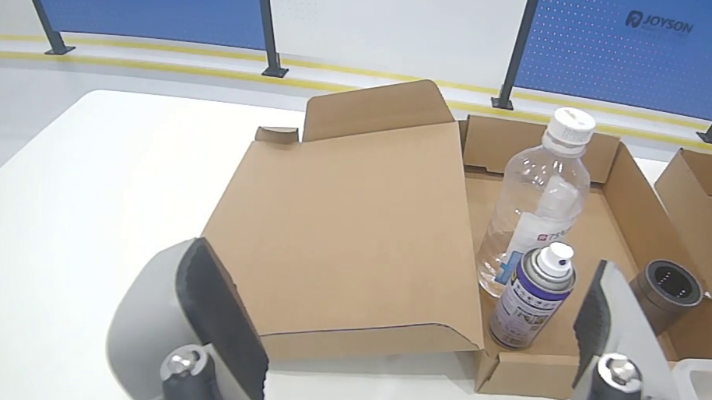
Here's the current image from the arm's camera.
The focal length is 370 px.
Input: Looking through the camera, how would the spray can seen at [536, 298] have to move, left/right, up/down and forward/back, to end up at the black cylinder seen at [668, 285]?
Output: 0.137 m right, 0.003 m up, 0.051 m forward
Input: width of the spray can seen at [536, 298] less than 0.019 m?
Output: no
